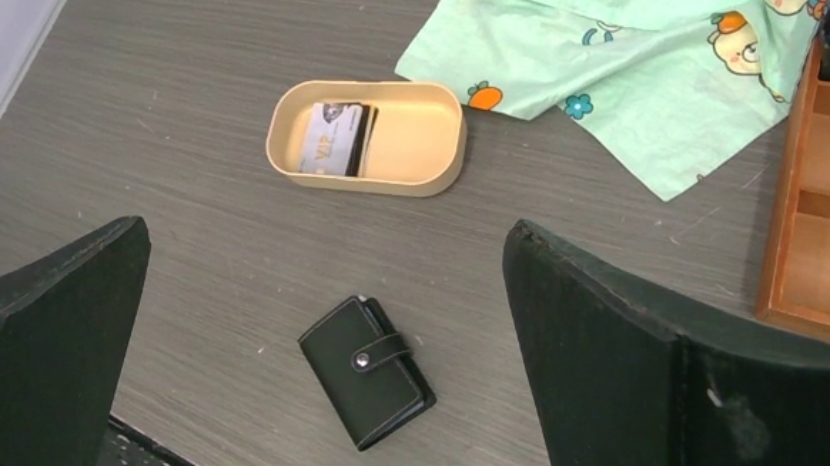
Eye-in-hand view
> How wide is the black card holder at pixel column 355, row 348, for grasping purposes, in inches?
3.1 inches
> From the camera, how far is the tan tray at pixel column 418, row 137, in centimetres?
59.3 centimetres
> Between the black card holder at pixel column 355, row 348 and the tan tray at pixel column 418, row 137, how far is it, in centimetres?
20.4 centimetres
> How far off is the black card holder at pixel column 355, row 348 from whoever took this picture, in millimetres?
518 millimetres
